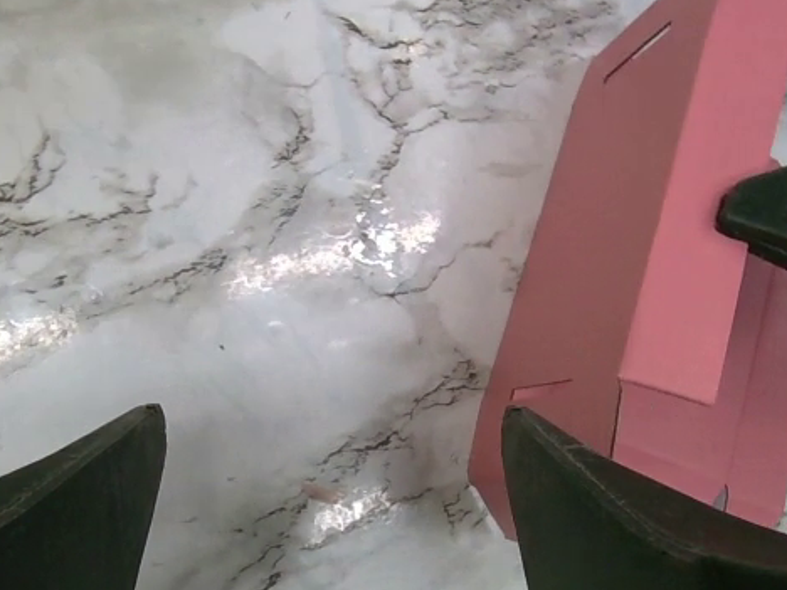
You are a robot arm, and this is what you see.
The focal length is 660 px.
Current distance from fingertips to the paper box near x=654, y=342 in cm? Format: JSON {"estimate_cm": 8.1}
